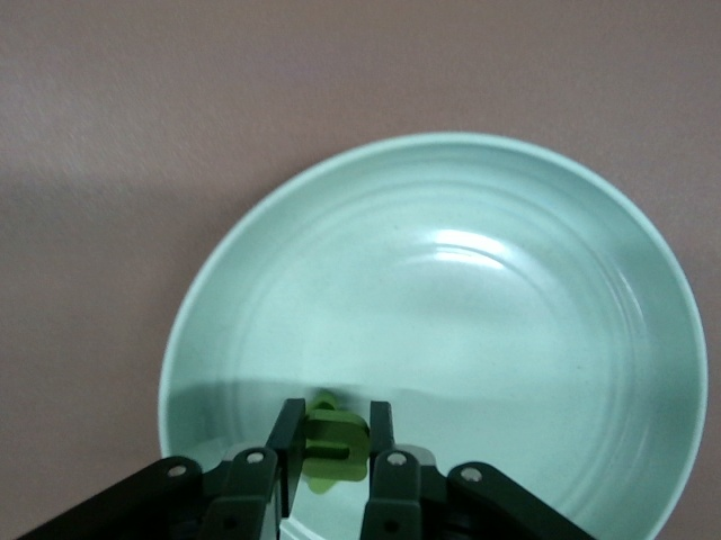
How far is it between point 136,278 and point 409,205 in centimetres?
10.6

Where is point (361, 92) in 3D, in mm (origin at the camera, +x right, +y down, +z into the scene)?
(-1, -68, 162)

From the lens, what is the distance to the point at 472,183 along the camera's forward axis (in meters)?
0.157

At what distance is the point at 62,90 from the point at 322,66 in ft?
0.303

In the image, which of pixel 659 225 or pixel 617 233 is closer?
pixel 617 233

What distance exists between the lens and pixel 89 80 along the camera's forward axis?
6.03 inches

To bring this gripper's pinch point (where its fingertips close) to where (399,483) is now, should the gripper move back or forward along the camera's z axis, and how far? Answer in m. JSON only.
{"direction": "back", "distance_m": 0.058}

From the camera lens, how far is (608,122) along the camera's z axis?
0.171 m

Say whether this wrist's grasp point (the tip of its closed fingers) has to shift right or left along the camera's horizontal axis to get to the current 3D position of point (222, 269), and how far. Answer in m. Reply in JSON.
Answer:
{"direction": "left", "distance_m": 0.036}

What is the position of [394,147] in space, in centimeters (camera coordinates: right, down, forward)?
(1.0, -4.0, 13.8)

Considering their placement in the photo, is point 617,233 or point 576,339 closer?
point 617,233

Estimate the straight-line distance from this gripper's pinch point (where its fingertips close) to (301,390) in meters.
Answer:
0.023

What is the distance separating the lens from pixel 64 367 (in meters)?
0.167

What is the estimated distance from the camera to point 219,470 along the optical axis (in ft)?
0.392

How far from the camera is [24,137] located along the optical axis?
15.4 cm

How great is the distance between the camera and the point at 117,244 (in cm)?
16.2

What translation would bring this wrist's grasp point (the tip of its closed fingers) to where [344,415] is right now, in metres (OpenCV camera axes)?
(0.003, -0.013, -0.011)

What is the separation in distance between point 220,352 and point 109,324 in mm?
47

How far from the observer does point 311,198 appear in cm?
14.6

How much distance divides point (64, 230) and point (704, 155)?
25.2 cm

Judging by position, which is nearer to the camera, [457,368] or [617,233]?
[617,233]

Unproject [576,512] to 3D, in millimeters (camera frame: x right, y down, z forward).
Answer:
(90, 101, 184)

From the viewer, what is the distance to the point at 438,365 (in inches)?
6.94

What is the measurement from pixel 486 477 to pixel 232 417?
0.329ft

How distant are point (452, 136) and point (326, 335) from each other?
0.086 metres
